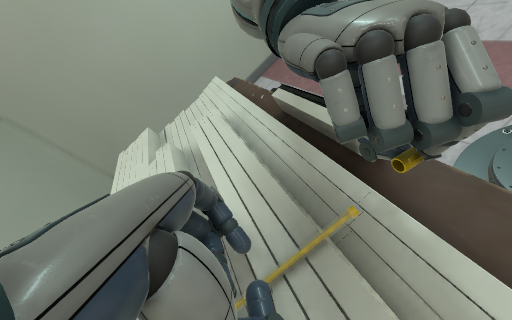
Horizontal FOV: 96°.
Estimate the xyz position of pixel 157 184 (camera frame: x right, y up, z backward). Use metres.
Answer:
(-0.042, -0.010, -0.098)

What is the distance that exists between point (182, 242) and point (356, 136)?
0.320ft

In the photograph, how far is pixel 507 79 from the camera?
104.2cm

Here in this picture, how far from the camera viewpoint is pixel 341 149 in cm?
30.5

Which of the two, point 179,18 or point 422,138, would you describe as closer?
point 422,138

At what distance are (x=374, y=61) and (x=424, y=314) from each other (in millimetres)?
153

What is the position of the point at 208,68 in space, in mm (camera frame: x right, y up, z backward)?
(-498, 960, -2412)

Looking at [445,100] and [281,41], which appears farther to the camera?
[281,41]

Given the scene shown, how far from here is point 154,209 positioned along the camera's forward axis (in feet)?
0.27

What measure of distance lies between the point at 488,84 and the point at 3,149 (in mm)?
2524

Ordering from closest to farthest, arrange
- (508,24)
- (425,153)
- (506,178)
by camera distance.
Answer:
1. (425,153)
2. (506,178)
3. (508,24)

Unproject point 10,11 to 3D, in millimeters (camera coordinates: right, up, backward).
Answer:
(-1801, 1089, -1687)

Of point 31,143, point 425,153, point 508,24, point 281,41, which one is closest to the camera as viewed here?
point 425,153

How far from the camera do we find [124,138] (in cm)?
237.5

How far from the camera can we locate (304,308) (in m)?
0.15

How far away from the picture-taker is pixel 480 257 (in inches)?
6.72

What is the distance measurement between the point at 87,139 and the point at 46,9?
106.7cm

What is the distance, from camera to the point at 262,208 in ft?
0.71

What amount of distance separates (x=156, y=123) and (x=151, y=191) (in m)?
2.59

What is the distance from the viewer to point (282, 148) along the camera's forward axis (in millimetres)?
314

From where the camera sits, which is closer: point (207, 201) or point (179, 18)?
point (207, 201)

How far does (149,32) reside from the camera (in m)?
2.08
